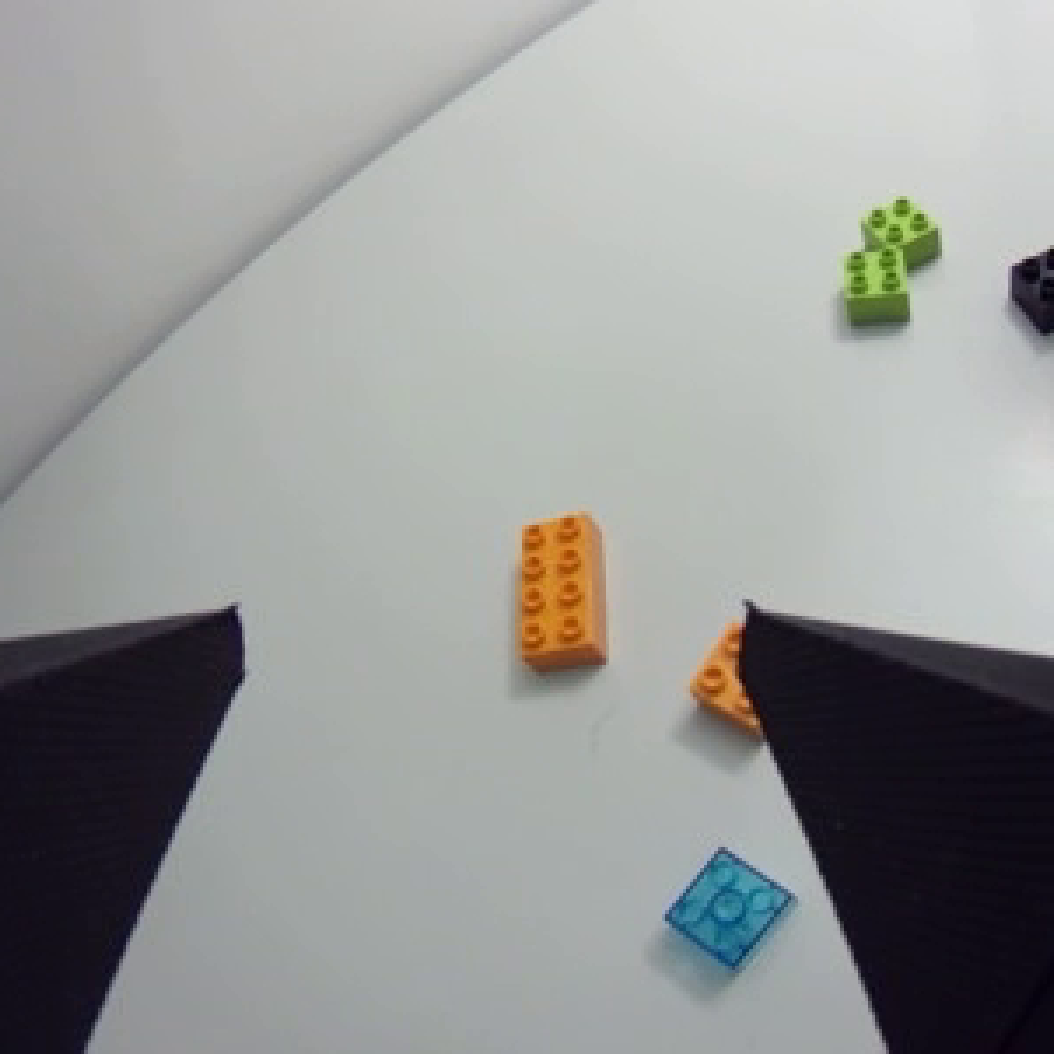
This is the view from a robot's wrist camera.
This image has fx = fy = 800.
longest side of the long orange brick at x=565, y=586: 65 mm.
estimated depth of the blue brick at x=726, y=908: 213 mm.
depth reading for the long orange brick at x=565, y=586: 318 mm.
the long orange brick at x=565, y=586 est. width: 36 mm.
